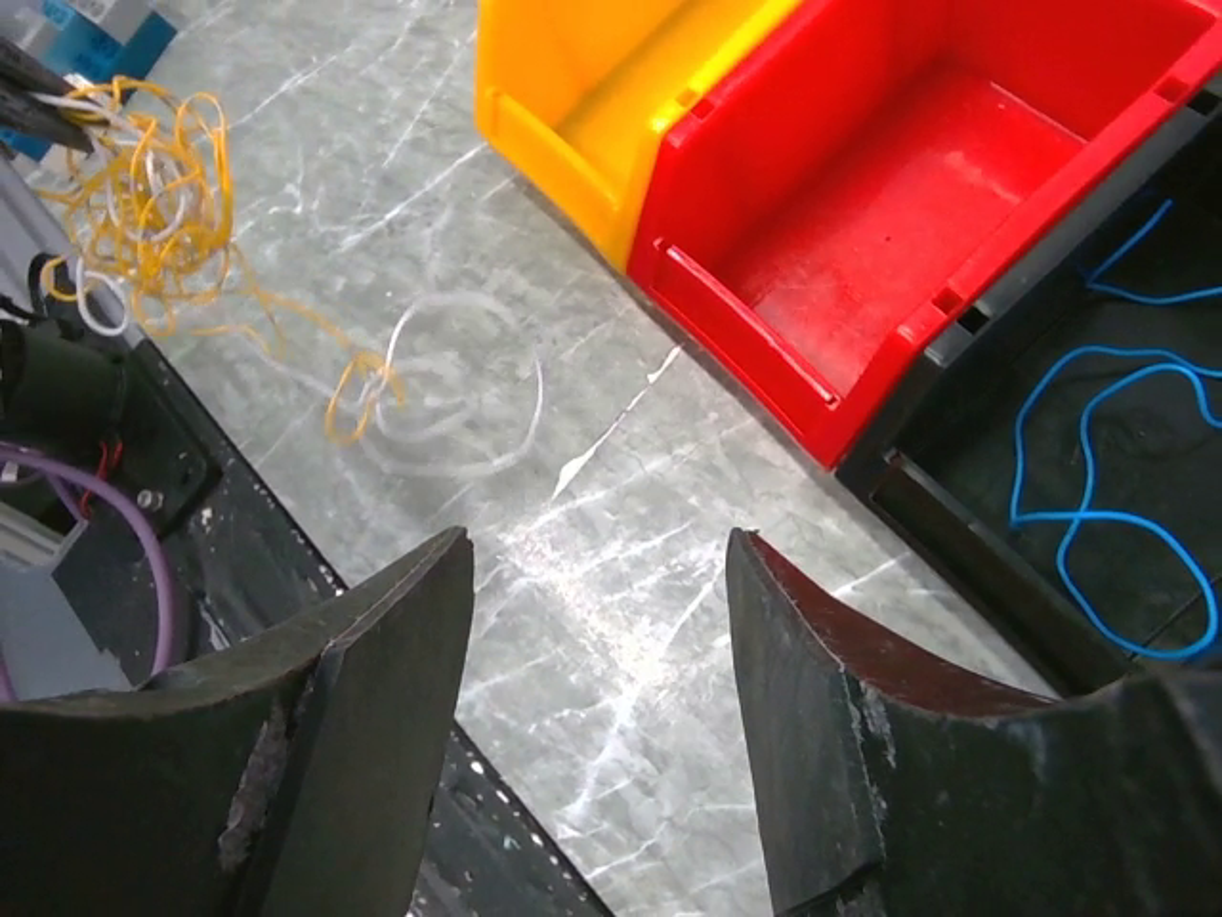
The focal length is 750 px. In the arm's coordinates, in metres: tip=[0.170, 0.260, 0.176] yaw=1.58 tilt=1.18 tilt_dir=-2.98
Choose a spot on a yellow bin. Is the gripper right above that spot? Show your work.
Yellow bin: at (583, 81)
Where the gripper would land: (758, 609)
Gap right in the image ≈ -0.072 m
Gap up in the image ≈ 0.258 m
Image right, in the arm's axes = (cos(yaw), sin(yaw)) = (cos(1.58), sin(1.58)) = (-0.009, 1.000)
Image up, in the arm's axes = (-sin(yaw), cos(yaw)) = (-1.000, -0.009)
Move = gap right · image right + gap up · image up = -0.072 · (-0.009, 1.000) + 0.258 · (-1.000, -0.009) = (-0.257, -0.074) m
New position = tip + move = (0.170, 0.260) + (-0.257, -0.074) = (-0.087, 0.186) m
Distance to move = √((-0.257)² + (-0.074)²) = 0.267 m
Lined up (within 0.02 m)? 0.267 ≥ 0.02, so no
